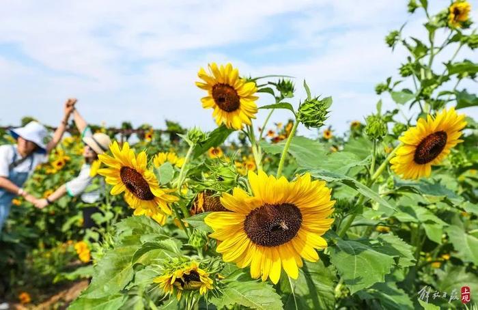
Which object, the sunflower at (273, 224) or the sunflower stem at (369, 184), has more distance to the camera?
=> the sunflower stem
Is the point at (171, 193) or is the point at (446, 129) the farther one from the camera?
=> the point at (446, 129)
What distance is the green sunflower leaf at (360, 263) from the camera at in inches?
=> around 40.1 in
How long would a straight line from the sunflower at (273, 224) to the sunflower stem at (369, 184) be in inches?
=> around 11.1 in
